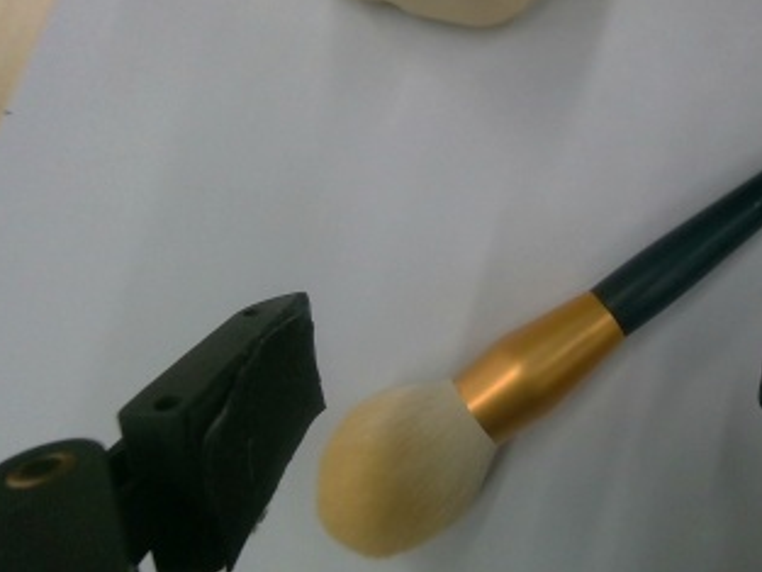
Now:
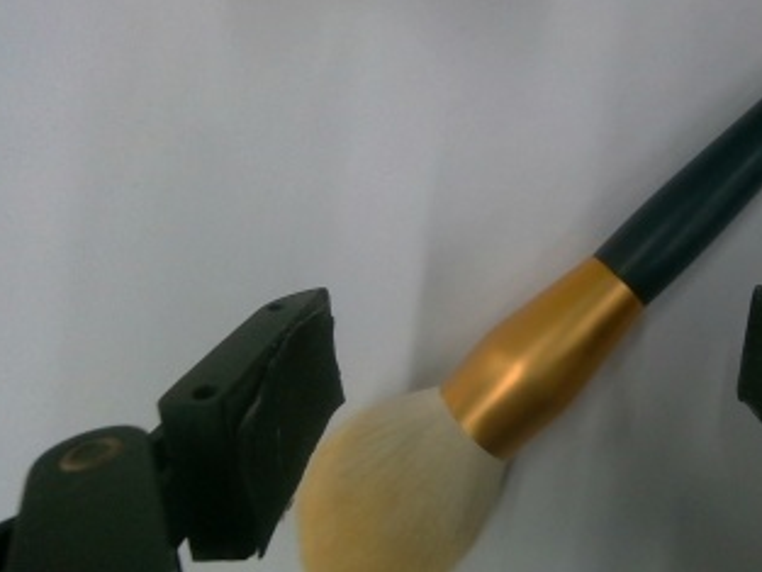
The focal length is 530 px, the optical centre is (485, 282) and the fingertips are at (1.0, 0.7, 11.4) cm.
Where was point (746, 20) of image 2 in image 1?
[730, 130]
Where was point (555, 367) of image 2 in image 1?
[548, 371]
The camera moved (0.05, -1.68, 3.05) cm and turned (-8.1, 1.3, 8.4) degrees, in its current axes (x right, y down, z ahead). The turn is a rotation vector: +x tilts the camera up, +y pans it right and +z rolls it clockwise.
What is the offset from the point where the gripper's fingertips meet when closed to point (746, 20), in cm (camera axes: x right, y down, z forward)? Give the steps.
In image 1: (730, 130)
Lens distortion: small
With the camera's turn undone = (730, 130) rotated by (8.1, -1.3, -8.4) degrees = (698, 11)
Shift in x = 698 - 746 = -48 px
Pixels from centre = 698 - 485 = 213 px
Depth = (focal length * move right - pixels from centre * move ahead) / shift = (530 * 0.05 - 213 * 3.05) / (-48) = (26.5 - 649.65) / (-48) = -623.15 / (-48) = 13.0 cm
Right of the camera = (x - centre x) * depth / focal length = (746 - 485) * 13.0 / 530 = 6.4 cm
Down from the camera = (y - centre y) * depth / focal length = (20 - 282) * 13.0 / 530 = -6.4 cm
Offset = (right, down, depth) - fingertips = (6.4, -6.4, 13.0) - (1.0, 0.7, 11.4) = (5.4, -7.1, 1.6) cm
Would closing now pinch that exact spot? no
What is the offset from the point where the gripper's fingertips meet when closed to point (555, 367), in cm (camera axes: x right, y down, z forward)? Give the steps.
In image 1: (548, 371)
Lens distortion: small
With the camera's turn undone = (548, 371) rotated by (8.1, -1.3, -8.4) degrees = (542, 286)
Shift in y = 286 - 367 = -81 px
Pixels from centre = 286 - 282 = 4 px
Depth = (focal length * move down - pixels from centre * move ahead) / shift = (530 * (-1.68) - 4 * 3.05) / (-81) = (-890.4 - 12.2) / (-81) = -902.6 / (-81) = 11.1 cm
Right of the camera = (x - centre x) * depth / focal length = (555 - 485) * 11.1 / 530 = 1.5 cm
Down from the camera = (y - centre y) * depth / focal length = (367 - 282) * 11.1 / 530 = 1.8 cm
Offset = (right, down, depth) - fingertips = (1.5, 1.8, 11.1) - (1.0, 0.7, 11.4) = (0.5, 1.1, -0.3) cm
Would closing now pinch that exact spot? yes
